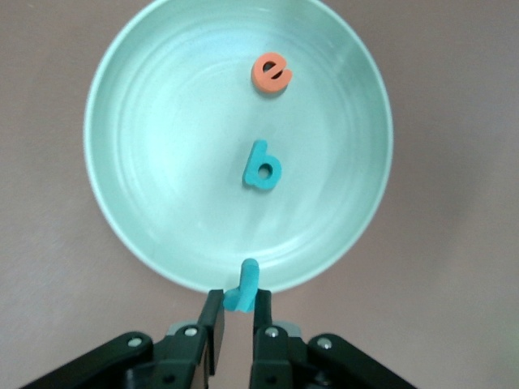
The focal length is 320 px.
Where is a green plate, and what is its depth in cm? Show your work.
Location: (161, 161)
Opposite edges: (84, 146), (392, 146)
Apparent size = 392 − 84 = 308 px
Physical size ≈ 19.8 cm
Distance = focal length × physical size ÷ apparent size = 320 × 19.8 ÷ 308 = 20.6 cm
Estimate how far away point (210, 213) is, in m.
0.219
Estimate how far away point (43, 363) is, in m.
0.212
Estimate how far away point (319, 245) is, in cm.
23.6
